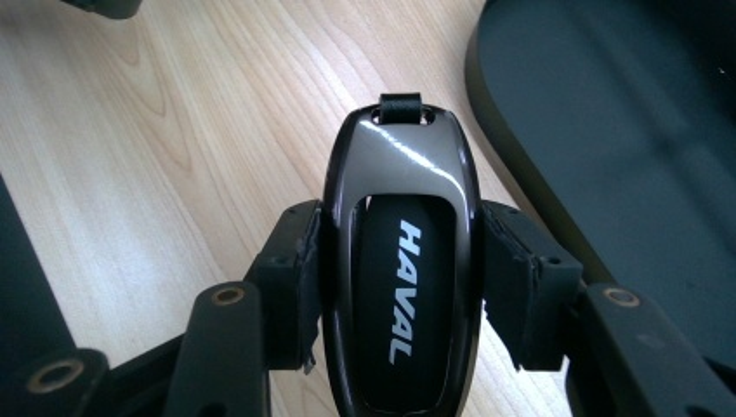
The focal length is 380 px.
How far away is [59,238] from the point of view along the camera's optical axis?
21.7 cm

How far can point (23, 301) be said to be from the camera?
21.2 centimetres

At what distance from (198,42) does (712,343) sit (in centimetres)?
35.3

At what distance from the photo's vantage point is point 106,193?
222mm

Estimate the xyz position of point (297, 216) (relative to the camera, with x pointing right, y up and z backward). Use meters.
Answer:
(-0.017, -0.002, -0.091)

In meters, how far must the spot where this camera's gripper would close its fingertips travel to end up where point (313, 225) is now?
0.032

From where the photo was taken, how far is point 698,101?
23.5 centimetres

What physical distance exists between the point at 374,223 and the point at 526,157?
0.144 meters

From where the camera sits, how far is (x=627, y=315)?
0.061 m

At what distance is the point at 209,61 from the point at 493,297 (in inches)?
9.00

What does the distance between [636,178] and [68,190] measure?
340mm

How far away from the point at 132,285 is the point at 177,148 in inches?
3.29

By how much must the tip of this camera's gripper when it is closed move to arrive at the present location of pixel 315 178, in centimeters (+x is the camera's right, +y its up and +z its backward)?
(-4.0, 2.4, -11.3)

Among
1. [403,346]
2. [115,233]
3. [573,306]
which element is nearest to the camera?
[573,306]

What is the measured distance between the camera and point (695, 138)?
23.1cm

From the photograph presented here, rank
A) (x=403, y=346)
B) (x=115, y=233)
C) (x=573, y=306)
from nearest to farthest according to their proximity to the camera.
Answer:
(x=573, y=306) → (x=403, y=346) → (x=115, y=233)

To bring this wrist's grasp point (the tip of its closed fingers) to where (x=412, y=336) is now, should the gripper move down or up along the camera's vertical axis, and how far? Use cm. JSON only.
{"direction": "down", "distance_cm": 2.4}

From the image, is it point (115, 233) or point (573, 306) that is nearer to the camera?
point (573, 306)

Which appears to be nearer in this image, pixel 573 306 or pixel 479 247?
pixel 573 306

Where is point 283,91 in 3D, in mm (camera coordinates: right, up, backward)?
(-52, 73, -234)

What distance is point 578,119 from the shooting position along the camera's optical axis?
0.762 ft

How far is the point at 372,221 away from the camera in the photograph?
0.091 metres

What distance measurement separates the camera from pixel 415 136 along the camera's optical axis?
0.092 meters

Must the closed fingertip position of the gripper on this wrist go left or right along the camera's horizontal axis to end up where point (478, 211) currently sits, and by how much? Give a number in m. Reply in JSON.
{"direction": "right", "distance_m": 0.018}

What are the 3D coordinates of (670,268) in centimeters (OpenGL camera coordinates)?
(17.6, -3.5, -21.7)

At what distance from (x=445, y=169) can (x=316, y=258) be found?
0.037 meters
